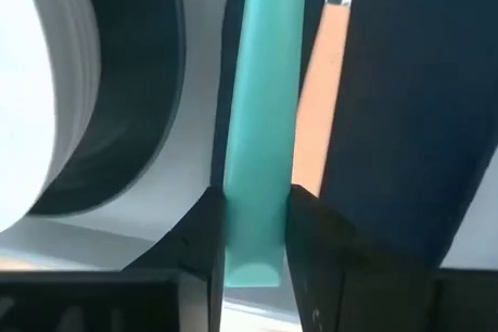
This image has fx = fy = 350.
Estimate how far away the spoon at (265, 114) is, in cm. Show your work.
Real span: about 1.8 cm
Endpoints: (231, 111), (295, 117)
Span in the image = sqrt((295 - 231)^2 + (117 - 111)^2) = 64 px
Distance from the camera = focal length * real span / span in the image = 350 * 1.8 / 64 = 9.8 cm
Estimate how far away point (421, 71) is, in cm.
13.9
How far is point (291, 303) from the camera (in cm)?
18.9
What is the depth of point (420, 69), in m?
0.138
